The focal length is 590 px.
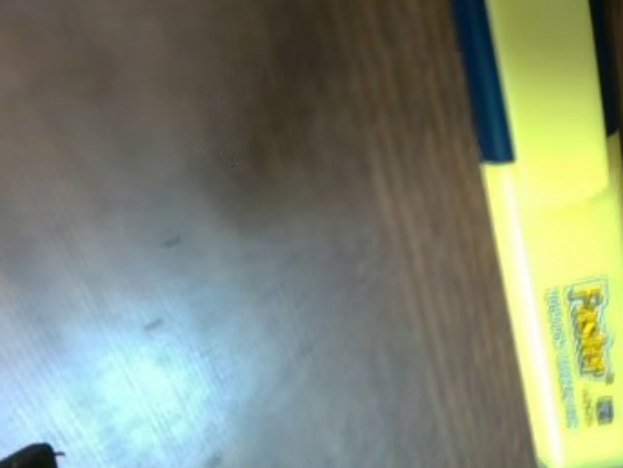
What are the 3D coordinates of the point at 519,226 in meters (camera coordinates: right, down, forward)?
(0.040, -0.001, 0.110)

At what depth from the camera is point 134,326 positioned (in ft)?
0.463

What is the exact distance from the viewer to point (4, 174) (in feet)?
0.431

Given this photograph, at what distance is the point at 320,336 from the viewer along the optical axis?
137 millimetres

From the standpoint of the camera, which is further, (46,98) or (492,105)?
(46,98)

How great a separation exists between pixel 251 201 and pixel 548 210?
0.061 meters

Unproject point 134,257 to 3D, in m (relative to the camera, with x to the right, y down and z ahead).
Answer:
(-0.040, 0.005, 0.135)

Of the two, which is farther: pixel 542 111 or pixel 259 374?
pixel 259 374

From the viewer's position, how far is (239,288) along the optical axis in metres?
0.135

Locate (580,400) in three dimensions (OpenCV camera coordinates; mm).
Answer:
(58, 36, 121)

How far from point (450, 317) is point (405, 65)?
0.056 metres

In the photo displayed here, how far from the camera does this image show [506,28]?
97 mm

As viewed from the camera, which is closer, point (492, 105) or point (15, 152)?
point (492, 105)

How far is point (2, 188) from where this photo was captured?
0.133 meters

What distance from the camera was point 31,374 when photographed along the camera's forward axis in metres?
0.149

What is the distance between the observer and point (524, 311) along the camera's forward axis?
11.8 centimetres

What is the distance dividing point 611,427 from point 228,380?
8.9 cm

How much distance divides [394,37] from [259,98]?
0.029 meters

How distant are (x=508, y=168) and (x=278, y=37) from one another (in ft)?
0.166

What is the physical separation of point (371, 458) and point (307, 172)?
2.99 inches

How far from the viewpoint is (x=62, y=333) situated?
0.144 metres
